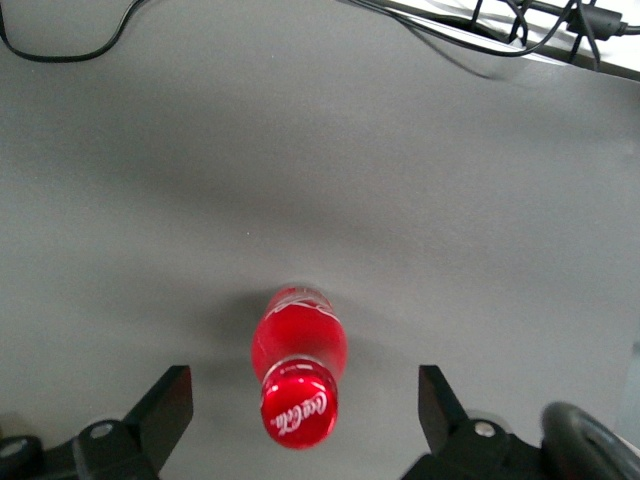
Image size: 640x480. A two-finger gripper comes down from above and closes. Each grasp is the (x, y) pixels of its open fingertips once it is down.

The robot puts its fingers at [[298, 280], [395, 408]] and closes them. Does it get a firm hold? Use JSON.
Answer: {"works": false, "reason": "slips"}

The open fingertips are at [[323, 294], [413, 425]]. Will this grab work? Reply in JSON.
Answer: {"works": false, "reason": "slips"}

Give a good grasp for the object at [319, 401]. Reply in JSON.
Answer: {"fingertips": [[239, 384], [358, 375]]}

